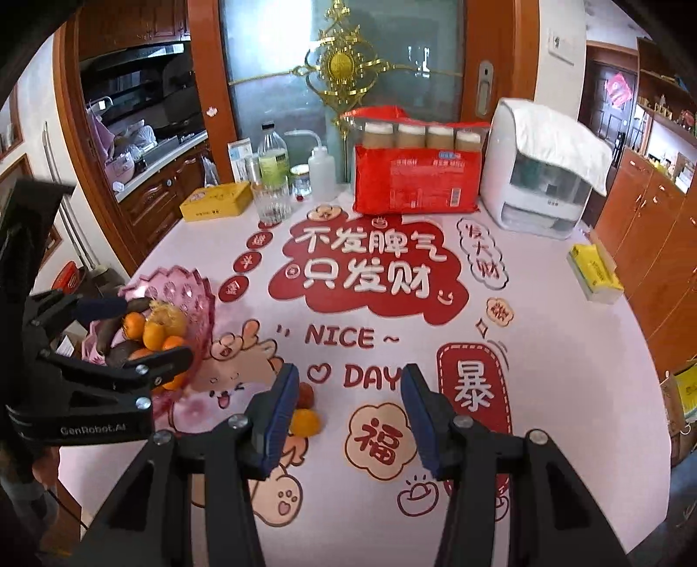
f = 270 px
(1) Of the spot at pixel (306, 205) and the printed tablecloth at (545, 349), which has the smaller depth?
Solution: printed tablecloth at (545, 349)
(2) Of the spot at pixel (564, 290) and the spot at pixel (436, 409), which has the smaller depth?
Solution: spot at pixel (436, 409)
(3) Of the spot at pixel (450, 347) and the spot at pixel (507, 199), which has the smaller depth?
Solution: spot at pixel (450, 347)
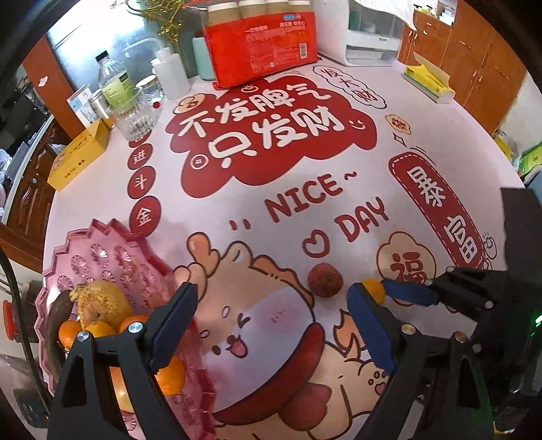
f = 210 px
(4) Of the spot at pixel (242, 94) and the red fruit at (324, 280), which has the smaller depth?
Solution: red fruit at (324, 280)
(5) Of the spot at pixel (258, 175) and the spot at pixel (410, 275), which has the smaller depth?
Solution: spot at pixel (410, 275)
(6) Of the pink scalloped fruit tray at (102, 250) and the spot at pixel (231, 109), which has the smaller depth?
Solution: pink scalloped fruit tray at (102, 250)
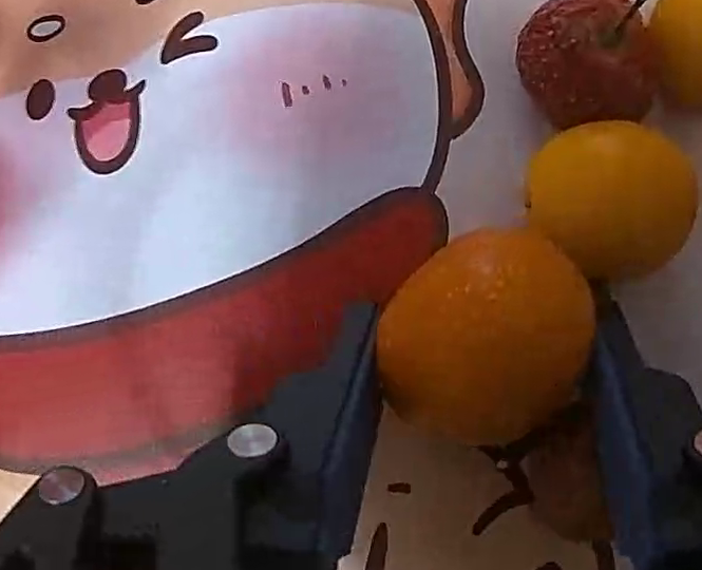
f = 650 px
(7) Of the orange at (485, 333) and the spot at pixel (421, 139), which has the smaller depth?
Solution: orange at (485, 333)
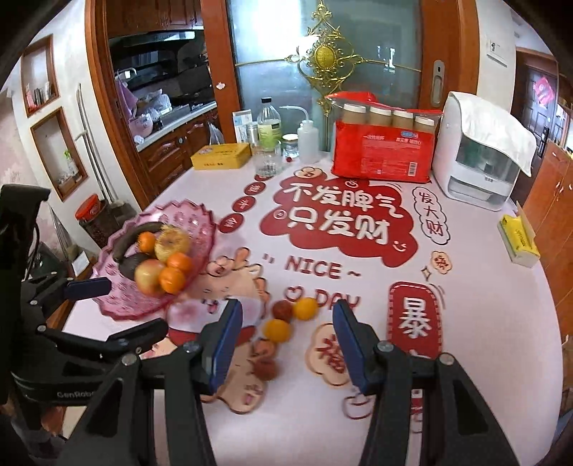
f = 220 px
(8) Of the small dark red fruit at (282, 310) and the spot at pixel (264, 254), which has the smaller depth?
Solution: small dark red fruit at (282, 310)
